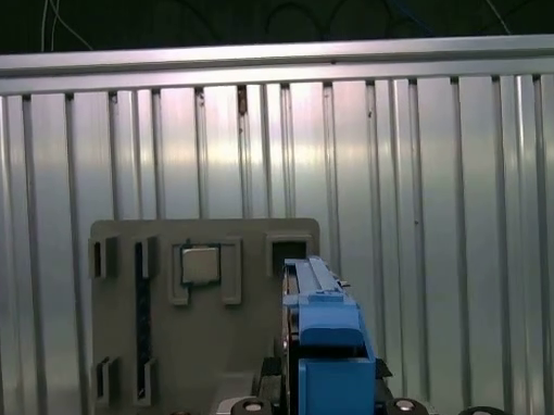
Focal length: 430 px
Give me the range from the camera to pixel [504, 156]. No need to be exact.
16in
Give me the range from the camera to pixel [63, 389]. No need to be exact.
16in
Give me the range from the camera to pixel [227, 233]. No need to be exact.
16in
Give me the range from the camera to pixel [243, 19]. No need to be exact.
48in
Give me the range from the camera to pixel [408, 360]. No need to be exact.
16in
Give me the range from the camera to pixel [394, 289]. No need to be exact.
16in
